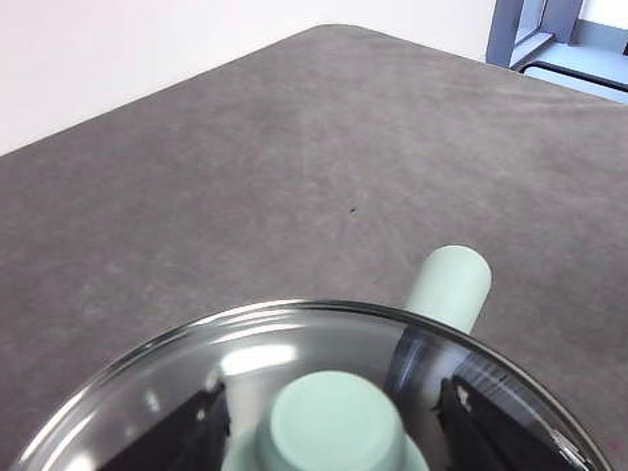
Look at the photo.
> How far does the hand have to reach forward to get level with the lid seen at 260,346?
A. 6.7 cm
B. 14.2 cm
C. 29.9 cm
A. 6.7 cm
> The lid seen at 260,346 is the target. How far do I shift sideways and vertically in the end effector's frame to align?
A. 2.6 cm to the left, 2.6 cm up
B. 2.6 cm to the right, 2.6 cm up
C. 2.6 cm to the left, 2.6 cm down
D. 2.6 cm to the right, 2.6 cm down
C. 2.6 cm to the left, 2.6 cm down
